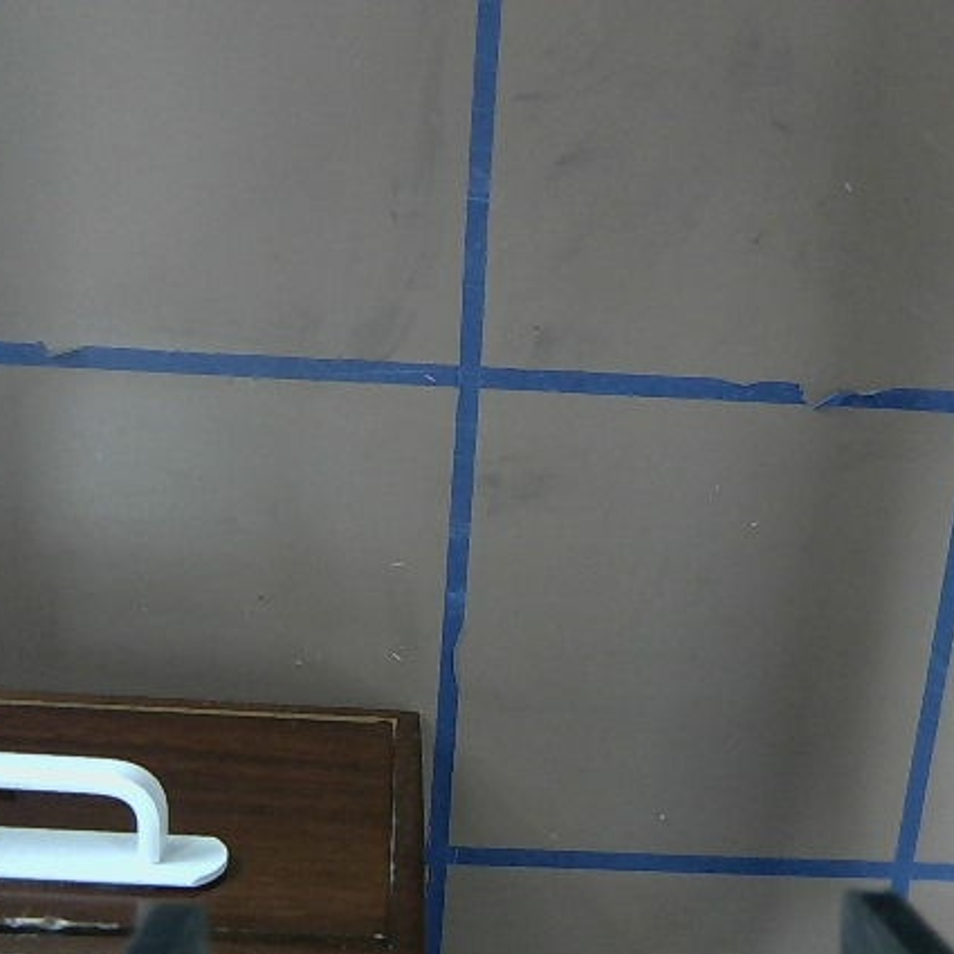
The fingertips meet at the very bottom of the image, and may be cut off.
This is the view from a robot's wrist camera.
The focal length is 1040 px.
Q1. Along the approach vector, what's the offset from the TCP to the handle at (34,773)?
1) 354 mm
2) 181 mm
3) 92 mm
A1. 2

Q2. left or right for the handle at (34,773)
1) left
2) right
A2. 1

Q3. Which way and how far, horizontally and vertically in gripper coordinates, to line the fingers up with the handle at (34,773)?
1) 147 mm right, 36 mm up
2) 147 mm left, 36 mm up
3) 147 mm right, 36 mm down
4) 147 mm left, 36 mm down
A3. 4

